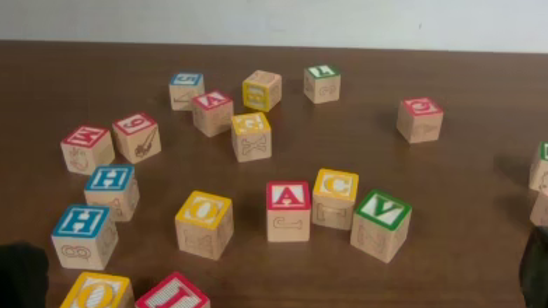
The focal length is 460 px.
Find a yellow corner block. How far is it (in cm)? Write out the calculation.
Position in the image: (96, 293)
Endpoints: (67, 294), (120, 302)
Span in the image = √((120 − 67)² + (302 − 294)²) = 54 px
Actual span ≈ 3.1 cm
Depth = focal length × actual span / span in the image = 460 × 3.1 / 54 = 26.4 cm
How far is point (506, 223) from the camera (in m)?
0.34
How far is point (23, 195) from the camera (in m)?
0.37
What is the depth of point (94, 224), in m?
0.30
